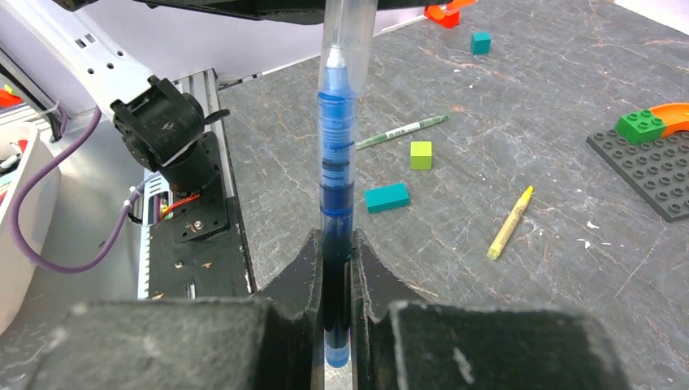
distance camera pixel (33, 85)
(in centimeters) Roughly is fine. -> Approx. 60 centimeters
distance camera pixel (568, 362)
(in centimeters) Roughly is fine. -> Approx. 3 centimeters
distance camera pixel (634, 116)
(in centimeters) Roughly is fine. -> Approx. 40 centimeters
distance camera pixel (253, 351)
(in centimeters) Roughly is fine. -> Approx. 3 centimeters
